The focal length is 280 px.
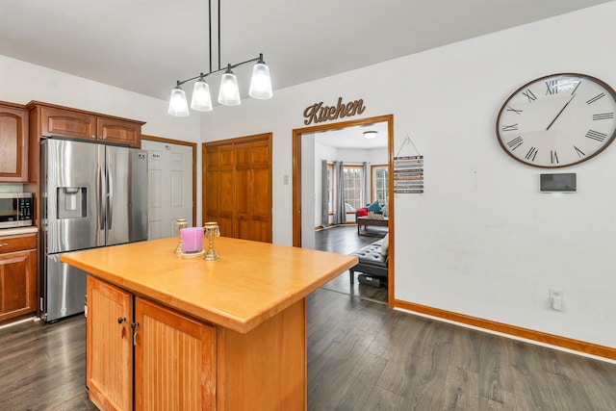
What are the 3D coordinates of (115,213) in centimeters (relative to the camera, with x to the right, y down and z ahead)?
(-211, 8, 303)

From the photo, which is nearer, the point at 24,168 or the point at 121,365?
the point at 121,365

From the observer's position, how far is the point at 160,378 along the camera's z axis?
1.19 m

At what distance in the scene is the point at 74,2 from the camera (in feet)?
6.63

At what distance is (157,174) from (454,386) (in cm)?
430

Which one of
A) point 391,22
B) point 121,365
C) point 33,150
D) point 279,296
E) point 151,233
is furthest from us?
point 151,233

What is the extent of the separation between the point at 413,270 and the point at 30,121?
4.13 metres

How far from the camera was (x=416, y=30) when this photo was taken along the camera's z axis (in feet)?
7.90

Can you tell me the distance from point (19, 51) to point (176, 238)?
8.41 ft

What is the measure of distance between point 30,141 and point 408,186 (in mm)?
3833

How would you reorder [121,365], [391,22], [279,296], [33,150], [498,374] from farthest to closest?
[33,150] > [391,22] > [498,374] > [121,365] > [279,296]

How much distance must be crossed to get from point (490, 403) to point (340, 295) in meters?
1.84

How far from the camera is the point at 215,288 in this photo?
41.7 inches

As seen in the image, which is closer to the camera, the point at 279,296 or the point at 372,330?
the point at 279,296

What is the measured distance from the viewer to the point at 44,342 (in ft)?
7.53

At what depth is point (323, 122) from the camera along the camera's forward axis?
11.1ft

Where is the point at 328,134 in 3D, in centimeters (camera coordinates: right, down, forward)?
(55, -191, 745)

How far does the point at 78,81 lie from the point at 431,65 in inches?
157

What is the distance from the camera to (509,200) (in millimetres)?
2398

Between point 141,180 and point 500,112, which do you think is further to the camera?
point 141,180

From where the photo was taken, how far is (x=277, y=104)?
3775 millimetres

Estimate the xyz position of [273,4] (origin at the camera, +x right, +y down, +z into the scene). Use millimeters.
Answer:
(-252, -1484, 2051)

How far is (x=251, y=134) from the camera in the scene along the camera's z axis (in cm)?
405
